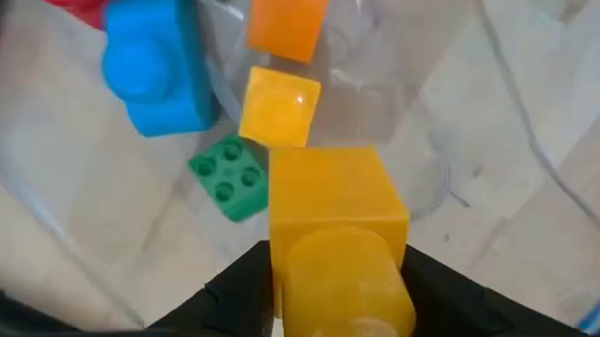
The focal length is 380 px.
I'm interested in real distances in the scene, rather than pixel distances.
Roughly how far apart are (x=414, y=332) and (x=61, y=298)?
0.24 meters

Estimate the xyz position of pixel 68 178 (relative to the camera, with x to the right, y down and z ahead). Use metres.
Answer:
(-0.131, 0.006, 0.210)

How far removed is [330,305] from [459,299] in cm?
2.4

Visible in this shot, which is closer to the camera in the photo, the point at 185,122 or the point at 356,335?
the point at 356,335

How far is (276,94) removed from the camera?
158 mm

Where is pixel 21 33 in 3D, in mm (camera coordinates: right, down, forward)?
(-139, -68, 188)

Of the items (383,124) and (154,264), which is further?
(154,264)

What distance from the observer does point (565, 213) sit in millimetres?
224

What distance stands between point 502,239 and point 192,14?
21.3cm

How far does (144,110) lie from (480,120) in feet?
0.56

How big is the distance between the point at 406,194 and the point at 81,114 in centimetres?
18.4

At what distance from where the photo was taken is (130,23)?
0.15 meters

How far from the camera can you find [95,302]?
0.23 meters

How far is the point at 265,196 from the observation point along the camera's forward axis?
185 millimetres

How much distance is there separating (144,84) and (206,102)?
3.1 cm

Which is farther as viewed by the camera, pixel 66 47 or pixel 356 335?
pixel 66 47

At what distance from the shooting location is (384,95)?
0.20 metres

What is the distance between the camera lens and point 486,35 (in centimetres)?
19.2

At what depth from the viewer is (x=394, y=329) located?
7.0 centimetres

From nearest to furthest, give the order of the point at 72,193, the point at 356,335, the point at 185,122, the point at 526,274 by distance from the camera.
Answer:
the point at 356,335 < the point at 185,122 < the point at 72,193 < the point at 526,274

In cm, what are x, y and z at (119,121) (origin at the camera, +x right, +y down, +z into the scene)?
(-9.7, -2.5, 20.2)

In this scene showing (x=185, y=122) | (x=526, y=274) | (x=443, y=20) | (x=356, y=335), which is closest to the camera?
(x=356, y=335)

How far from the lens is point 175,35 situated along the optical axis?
0.15 m
